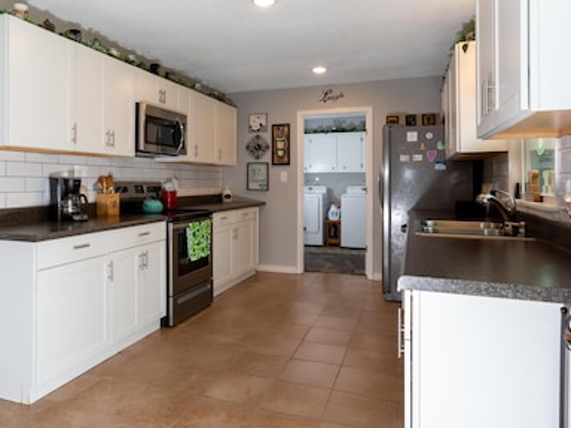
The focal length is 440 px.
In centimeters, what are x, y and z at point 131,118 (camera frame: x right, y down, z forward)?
(-123, -77, 333)

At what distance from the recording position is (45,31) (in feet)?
8.02

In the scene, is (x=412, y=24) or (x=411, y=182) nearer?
(x=412, y=24)

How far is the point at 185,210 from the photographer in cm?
409

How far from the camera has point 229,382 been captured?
2.56m

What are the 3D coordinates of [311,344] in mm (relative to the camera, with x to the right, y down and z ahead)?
(169, 911, 3189)

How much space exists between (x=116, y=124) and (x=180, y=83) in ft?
3.77

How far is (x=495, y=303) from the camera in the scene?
129cm

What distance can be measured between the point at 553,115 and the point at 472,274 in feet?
1.74

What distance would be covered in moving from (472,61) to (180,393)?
2.72 m

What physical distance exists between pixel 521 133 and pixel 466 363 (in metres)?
1.00

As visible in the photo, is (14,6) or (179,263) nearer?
(14,6)

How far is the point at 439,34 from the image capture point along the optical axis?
3467 mm

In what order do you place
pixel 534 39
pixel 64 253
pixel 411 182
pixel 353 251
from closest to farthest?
pixel 534 39 < pixel 64 253 < pixel 411 182 < pixel 353 251

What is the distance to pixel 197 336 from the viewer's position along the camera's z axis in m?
3.25

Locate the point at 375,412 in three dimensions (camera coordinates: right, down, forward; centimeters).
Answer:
(43, 98, 230)

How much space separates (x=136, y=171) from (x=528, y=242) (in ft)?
10.3

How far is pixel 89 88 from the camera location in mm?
2860

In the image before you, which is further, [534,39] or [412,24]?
[412,24]

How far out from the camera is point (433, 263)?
4.83ft

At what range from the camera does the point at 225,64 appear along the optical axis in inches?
166

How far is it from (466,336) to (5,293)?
2179mm

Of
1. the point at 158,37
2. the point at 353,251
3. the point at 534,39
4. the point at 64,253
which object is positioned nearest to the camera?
the point at 534,39
